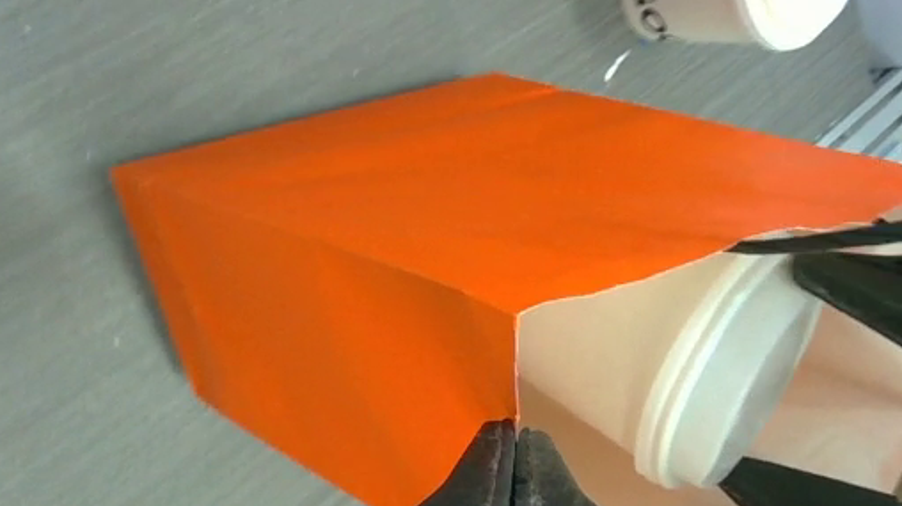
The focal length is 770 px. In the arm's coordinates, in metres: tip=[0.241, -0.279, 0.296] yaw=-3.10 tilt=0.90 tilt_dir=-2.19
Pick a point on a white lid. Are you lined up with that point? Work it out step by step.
White lid: pixel (725, 373)
Where the gripper would land, going straight down: (219, 311)
Offset right in the picture ~ 0.094 m
Offset up in the picture ~ -0.007 m
Picture right, in the arm's axes = (cos(yaw), sin(yaw)) = (cos(-3.10), sin(-3.10)) = (-0.999, -0.042)
Picture up, in the arm's axes = (-sin(yaw), cos(yaw)) = (0.042, -0.999)
Move = offset right * picture right + offset up * picture up = 0.094 * (-0.999, -0.042) + (-0.007) * (0.042, -0.999) = (-0.094, 0.003) m
Goal = tip + move = (0.241, -0.279) + (-0.094, 0.003) = (0.147, -0.276) m
Distance to move = sqrt((-0.094)**2 + 0.003**2) = 0.094 m
Lined up (within 0.02 m)? 0.094 >= 0.02, so no
